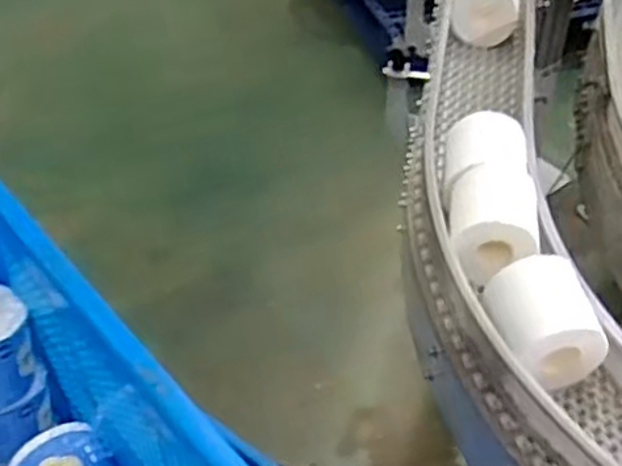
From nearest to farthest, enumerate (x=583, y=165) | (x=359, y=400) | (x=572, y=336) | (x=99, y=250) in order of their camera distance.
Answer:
1. (x=572, y=336)
2. (x=583, y=165)
3. (x=359, y=400)
4. (x=99, y=250)

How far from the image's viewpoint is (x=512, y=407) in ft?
2.729

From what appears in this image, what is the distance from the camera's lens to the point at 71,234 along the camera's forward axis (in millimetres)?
2288

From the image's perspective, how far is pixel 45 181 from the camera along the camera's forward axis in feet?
8.097

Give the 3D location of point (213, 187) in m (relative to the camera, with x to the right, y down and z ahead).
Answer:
(-0.271, -0.123, 2.360)

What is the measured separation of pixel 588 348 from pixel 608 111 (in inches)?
19.52

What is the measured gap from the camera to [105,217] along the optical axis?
233.5 cm

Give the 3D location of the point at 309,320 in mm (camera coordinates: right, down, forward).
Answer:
(-1, 211, 1935)

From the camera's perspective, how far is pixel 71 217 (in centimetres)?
233.7

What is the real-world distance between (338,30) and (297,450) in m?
1.512

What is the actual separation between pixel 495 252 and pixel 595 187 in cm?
38.2

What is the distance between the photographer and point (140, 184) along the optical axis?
2427 millimetres

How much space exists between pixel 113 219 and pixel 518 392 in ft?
5.591

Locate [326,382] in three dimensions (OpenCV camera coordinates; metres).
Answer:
(0.036, 0.335, 1.793)

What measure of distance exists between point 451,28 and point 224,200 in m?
1.088

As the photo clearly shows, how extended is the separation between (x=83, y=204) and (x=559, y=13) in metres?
1.374

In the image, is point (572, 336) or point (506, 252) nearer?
point (572, 336)

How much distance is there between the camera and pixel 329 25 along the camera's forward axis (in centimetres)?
279.3

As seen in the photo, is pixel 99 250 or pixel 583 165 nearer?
pixel 583 165

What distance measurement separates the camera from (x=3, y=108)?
105.79 inches

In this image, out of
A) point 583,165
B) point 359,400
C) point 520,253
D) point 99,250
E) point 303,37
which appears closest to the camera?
point 520,253

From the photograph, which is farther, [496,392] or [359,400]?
[359,400]

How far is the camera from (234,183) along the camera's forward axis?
7.691ft
